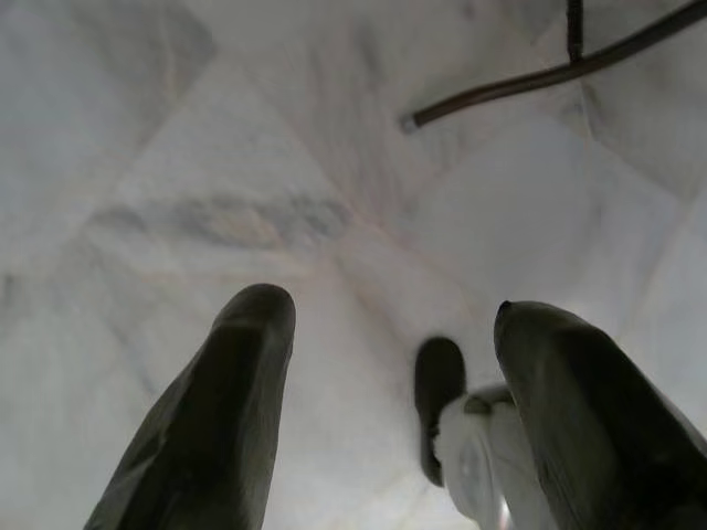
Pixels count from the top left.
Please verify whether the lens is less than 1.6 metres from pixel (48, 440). Yes.
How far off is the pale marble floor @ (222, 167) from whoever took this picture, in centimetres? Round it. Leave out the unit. 68
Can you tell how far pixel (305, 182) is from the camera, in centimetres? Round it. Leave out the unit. 67
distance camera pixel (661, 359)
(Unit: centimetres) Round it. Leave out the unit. 64
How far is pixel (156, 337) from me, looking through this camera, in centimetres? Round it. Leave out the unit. 66
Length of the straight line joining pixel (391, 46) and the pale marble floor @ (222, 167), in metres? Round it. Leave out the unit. 0.32
